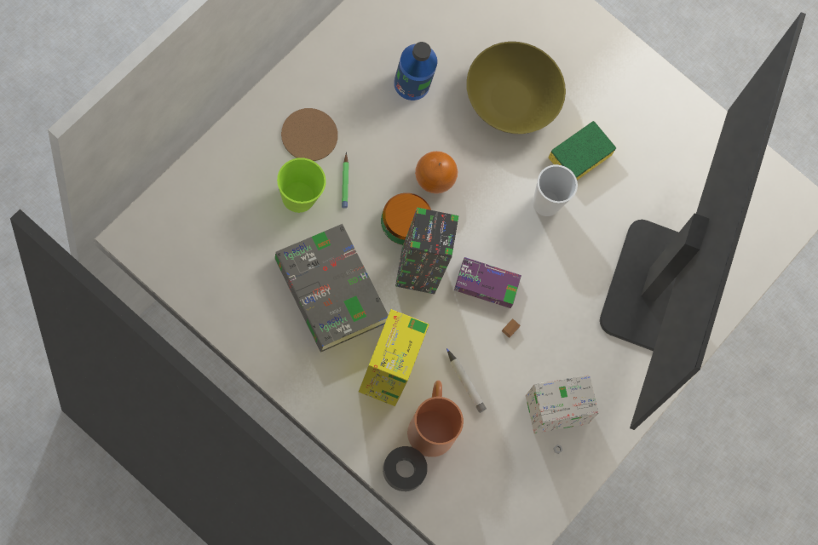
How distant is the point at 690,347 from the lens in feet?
8.034

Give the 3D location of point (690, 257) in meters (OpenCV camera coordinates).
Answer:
(0.443, -0.023, 2.701)

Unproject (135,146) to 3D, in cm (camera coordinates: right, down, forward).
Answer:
(-44.6, -20.5, 279.2)

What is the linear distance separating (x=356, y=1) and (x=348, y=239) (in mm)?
463

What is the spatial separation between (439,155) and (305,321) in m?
0.361

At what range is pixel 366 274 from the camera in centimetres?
283.8

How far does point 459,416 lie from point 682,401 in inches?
44.20

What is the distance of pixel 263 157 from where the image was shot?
2919 millimetres

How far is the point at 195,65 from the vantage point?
9.018 ft

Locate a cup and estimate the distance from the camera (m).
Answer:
(301, 184), 2.907 m

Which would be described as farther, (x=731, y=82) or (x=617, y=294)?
(x=731, y=82)

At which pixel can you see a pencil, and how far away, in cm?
(345,182), 291.3 cm

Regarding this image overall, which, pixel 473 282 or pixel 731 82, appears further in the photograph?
pixel 731 82

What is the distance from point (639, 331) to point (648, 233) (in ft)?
0.585

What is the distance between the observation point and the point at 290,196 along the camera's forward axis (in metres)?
2.898

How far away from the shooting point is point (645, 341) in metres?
2.890

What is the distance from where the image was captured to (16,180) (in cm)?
369.8

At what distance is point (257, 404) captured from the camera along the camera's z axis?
361.0 centimetres

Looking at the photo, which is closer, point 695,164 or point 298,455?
point 695,164
